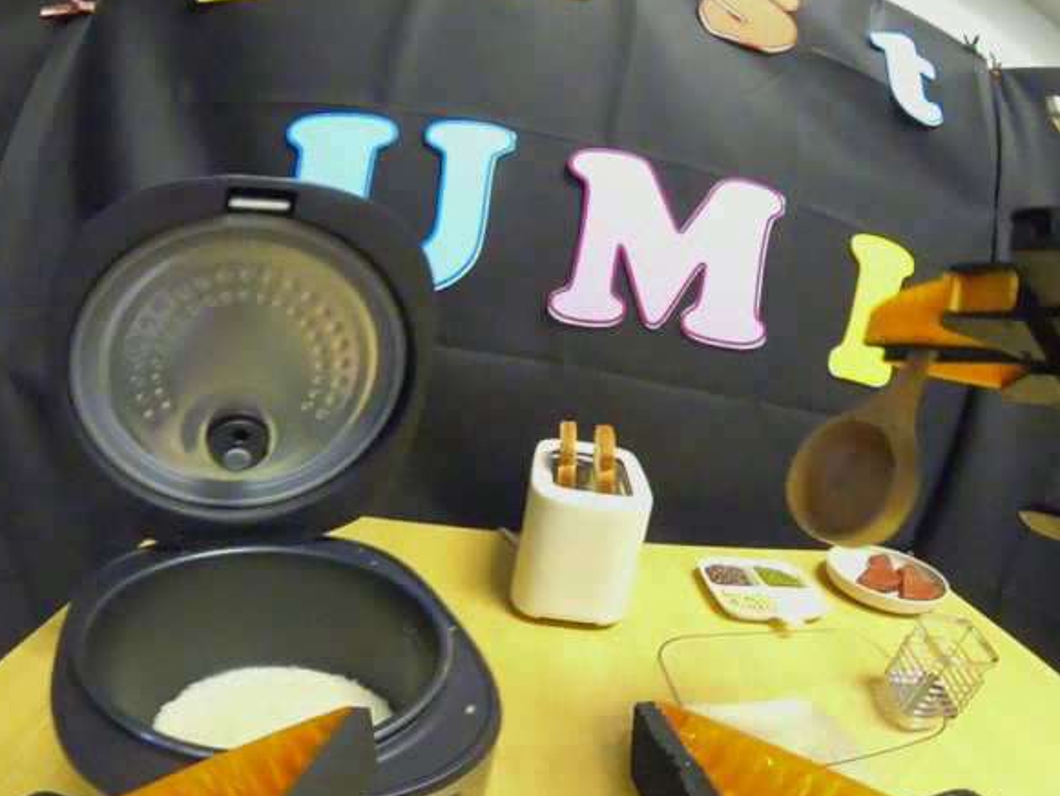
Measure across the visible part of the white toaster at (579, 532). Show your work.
True span ≈ 12.1 cm
Opposite edges: (521, 524), (642, 542)
Span in pixels = sqrt((642 - 521)^2 + (542 - 524)^2) = 122 px
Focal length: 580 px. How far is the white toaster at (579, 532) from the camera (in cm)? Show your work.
Distance from the camera = focal length * true span / span in pixels = 580 * 12.1 / 122 = 57.5 cm
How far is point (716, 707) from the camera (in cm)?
44.7
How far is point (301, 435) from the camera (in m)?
0.361
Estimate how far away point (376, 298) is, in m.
0.320
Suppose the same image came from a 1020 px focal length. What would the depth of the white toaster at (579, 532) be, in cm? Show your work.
Distance from the camera = focal length * true span / span in pixels = 1020 * 12.1 / 122 = 101.2 cm
